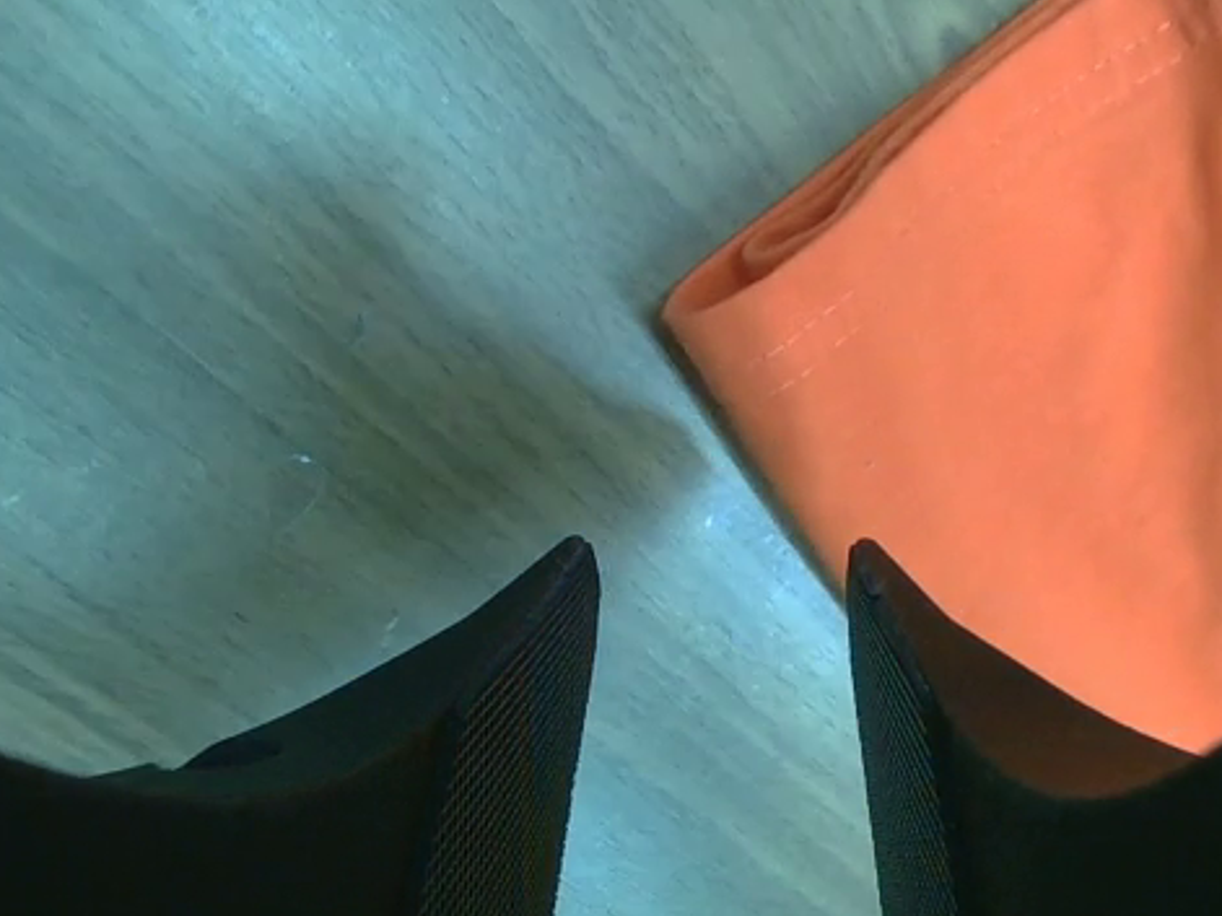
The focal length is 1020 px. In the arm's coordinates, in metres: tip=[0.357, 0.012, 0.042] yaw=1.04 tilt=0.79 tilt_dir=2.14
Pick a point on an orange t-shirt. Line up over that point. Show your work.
Orange t-shirt: pixel (1171, 328)
Going straight down, the gripper lands at: (654, 521)
Gap right in the image ≈ 0.112 m
Gap up in the image ≈ 0.029 m
Image right, in the arm's axes = (cos(yaw), sin(yaw)) = (cos(1.04), sin(1.04)) = (0.506, 0.862)
Image up, in the arm's axes = (-sin(yaw), cos(yaw)) = (-0.862, 0.506)
Move = gap right * image right + gap up * image up = 0.112 * (0.506, 0.862) + 0.029 * (-0.862, 0.506) = (0.032, 0.111) m
New position = tip + move = (0.357, 0.012) + (0.032, 0.111) = (0.389, 0.123) m
Distance to move = sqrt(0.032^2 + 0.111^2) = 0.116 m
Lined up already (within 0.02 m)? 0.116 >= 0.02, so no
